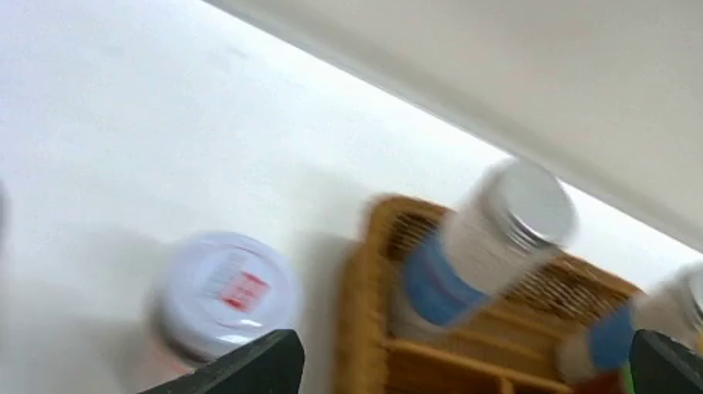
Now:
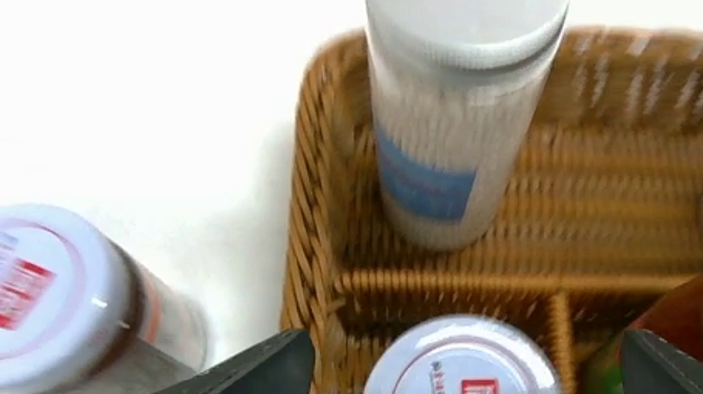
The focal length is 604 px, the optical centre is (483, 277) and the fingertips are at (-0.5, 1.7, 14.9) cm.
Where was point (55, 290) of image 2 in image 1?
[271, 298]
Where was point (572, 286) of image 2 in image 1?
[513, 377]
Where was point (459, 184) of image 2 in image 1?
[472, 300]
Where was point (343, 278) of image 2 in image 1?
[390, 341]
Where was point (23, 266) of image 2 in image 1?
[247, 277]
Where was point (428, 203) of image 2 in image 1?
[438, 309]
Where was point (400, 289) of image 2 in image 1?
[421, 356]
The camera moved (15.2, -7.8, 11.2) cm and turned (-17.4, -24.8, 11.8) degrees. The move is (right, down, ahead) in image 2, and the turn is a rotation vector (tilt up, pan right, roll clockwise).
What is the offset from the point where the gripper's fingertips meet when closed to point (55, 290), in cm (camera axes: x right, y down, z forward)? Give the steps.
Same point in image 1: (271, 298)
Lens distortion: small
Corrected for the turn = (271, 298) rotated by (17.4, 24.8, -11.8) degrees = (528, 128)
Disparity in x = 528 - 55 = 473 px
Pixels from centre = 528 - 483 = 45 px
Depth = (focal length * move right - pixels from centre * move ahead) / disparity = (604 * 15.2 - 45 * 11.2) / 473 = (9180.8 - 504) / 473 = 8676.8 / 473 = 18.3 cm
Right of the camera ~ -13.1 cm
Down from the camera ~ 0.4 cm
Offset = (right, down, depth) - fingertips = (-13.1, 0.4, 18.3) - (-0.5, 1.7, 14.9) = (-12.6, -1.3, 3.4) cm
Would the fingertips close on that exact spot? no
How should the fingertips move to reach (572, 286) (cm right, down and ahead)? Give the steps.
Same point in image 1: (513, 377)
Lens distortion: small
Corrected for the turn = (513, 377) rotated by (17.4, 24.8, -11.8) degrees = (802, 152)
Disparity in x = 802 - 572 = 230 px
Pixels from centre = 802 - 483 = 319 px
Depth = (focal length * move right - pixels from centre * move ahead) / disparity = (604 * 15.2 - 319 * 11.2) / 230 = (9180.8 - 3572.8) / 230 = 5608 / 230 = 24.4 cm
Right of the camera = (x - centre x) * depth / focal length = (572 - 483) * 24.4 / 604 = 3.6 cm
Down from the camera = (y - centre y) * depth / focal length = (286 - 277) * 24.4 / 604 = 0.4 cm
Offset = (right, down, depth) - fingertips = (3.6, 0.4, 24.4) - (-0.5, 1.7, 14.9) = (4.1, -1.3, 9.5) cm
Would the fingertips close on that exact spot? no
